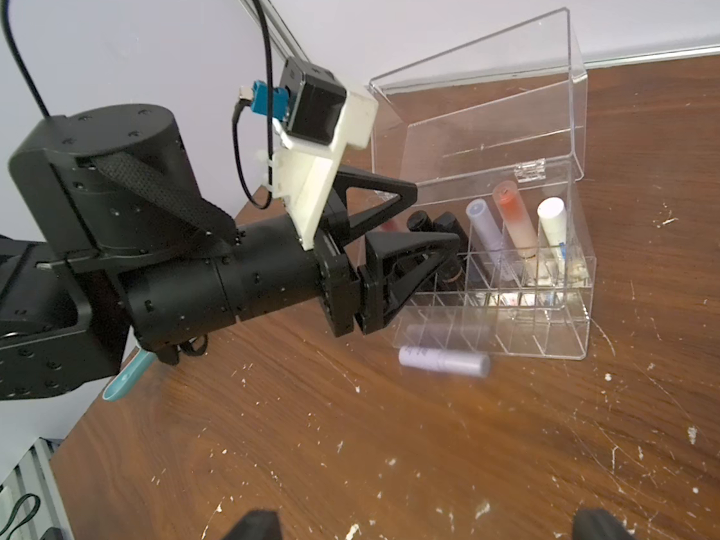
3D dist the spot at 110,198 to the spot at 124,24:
0.605 m
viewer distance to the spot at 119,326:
0.262 m
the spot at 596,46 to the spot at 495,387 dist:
0.405 m
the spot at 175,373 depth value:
0.605 m
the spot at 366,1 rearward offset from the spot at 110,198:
0.439 m
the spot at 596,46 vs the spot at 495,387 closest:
the spot at 495,387
